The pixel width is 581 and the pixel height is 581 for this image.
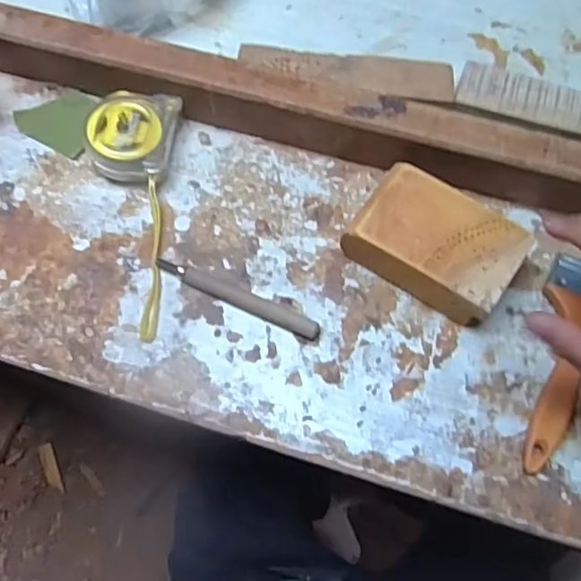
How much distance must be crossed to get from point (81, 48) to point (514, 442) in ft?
1.42

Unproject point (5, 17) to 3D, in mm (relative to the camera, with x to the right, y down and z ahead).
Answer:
(-228, -219, 465)

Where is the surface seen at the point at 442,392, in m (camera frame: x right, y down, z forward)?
(0.103, 0.069, 0.393)

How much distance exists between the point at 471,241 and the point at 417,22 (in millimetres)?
256

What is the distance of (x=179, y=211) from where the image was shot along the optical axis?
449 mm

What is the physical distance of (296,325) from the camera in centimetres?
40.5

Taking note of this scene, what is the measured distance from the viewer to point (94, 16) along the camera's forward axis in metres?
0.50

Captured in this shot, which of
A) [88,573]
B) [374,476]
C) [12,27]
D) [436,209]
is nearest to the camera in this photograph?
[374,476]

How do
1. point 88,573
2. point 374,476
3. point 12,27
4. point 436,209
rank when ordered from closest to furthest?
point 374,476, point 436,209, point 12,27, point 88,573

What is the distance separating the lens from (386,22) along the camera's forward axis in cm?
53.6

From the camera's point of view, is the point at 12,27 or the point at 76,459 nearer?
the point at 12,27

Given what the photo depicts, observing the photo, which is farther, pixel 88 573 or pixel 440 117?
pixel 88 573

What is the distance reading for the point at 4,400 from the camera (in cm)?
108.9

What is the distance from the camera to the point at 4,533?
3.419 feet

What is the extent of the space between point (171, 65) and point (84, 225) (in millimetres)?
140

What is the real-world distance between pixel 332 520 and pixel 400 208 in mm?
653

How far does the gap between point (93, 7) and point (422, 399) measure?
1.392 ft

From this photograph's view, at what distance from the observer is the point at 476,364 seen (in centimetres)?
40.1

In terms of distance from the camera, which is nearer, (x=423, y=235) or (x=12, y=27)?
(x=423, y=235)

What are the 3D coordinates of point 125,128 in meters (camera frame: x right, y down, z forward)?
(-0.125, -0.123, 0.442)

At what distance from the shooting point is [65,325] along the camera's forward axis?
41.0 cm

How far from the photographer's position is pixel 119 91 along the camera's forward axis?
0.46 meters

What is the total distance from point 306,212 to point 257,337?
109mm
